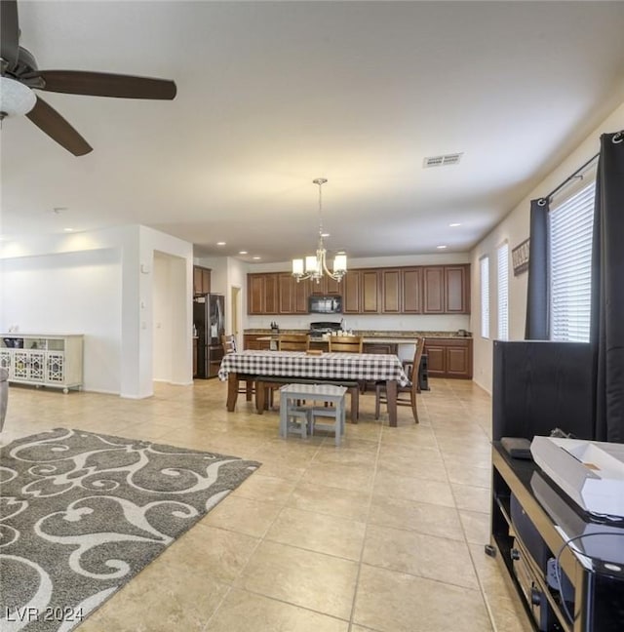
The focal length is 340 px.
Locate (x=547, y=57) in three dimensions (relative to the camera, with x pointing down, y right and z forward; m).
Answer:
(-1.32, 1.20, 1.74)

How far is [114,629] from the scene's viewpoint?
4.34 ft

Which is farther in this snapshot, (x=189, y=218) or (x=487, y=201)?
(x=189, y=218)

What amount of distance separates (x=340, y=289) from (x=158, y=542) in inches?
254

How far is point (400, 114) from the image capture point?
2.26 m

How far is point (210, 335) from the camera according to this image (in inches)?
274

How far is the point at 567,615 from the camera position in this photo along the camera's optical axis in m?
1.02

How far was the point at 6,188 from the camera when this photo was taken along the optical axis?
3629mm

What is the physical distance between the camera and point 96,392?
18.4 ft

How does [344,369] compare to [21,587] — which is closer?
[21,587]

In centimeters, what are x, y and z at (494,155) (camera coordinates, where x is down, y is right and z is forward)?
(-135, 153, 286)

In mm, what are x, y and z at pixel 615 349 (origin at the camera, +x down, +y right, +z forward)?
(174, 1575, 1770)

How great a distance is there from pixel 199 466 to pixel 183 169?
2590mm

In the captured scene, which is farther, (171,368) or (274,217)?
(171,368)

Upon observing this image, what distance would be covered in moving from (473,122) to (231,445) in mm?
3308

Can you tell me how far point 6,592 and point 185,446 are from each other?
1.73 meters

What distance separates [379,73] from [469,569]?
2599 mm

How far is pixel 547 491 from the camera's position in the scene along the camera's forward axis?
4.17 feet

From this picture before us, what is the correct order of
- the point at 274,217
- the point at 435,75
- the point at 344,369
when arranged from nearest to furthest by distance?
the point at 435,75
the point at 344,369
the point at 274,217

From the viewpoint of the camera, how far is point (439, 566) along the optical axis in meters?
1.69

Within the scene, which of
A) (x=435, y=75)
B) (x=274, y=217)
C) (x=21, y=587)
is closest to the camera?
(x=21, y=587)

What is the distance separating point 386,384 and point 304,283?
15.1 feet

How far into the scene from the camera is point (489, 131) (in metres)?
2.48
